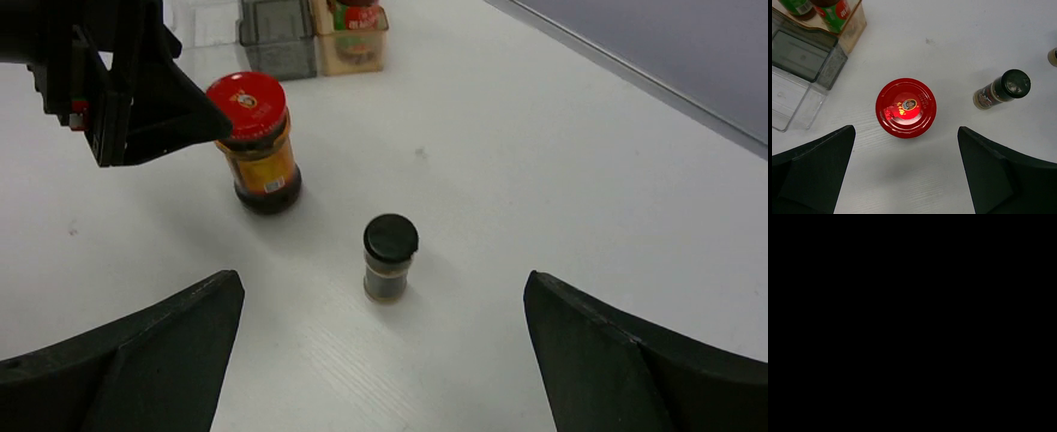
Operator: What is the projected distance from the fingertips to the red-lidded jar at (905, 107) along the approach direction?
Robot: 4 centimetres.
